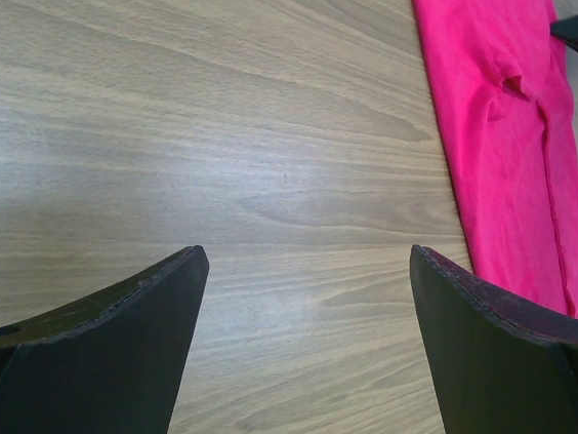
Along the gripper's forward direction, how far do the fingertips have left to the t-shirt seen at (505, 113)? Report lengths in inches. Return JSON.
Answer: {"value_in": 10.4}
Side offset from my fingertips to the t-shirt seen at (505, 113)? Report lengths in inches. Return JSON. Use signs: + is right.
Answer: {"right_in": 7.9}
